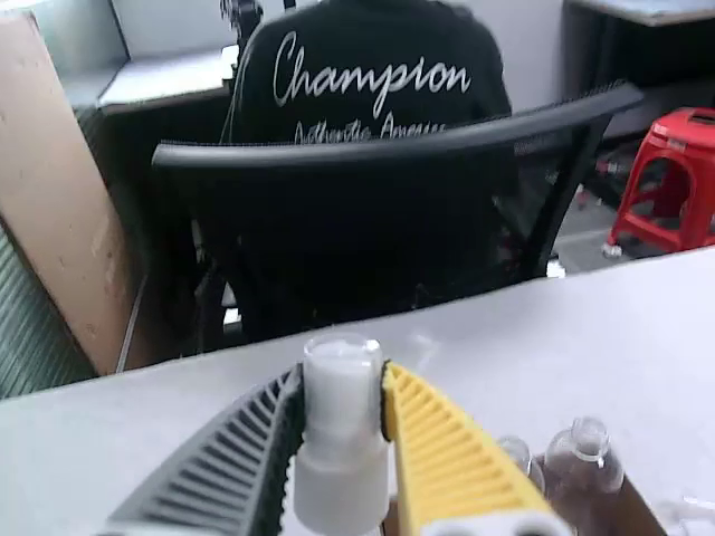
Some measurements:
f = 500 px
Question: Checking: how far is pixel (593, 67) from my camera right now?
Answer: 2139 mm.

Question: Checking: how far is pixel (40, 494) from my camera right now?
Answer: 391 mm.

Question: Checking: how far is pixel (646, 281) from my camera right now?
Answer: 526 mm.

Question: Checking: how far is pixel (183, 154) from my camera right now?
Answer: 531 mm.

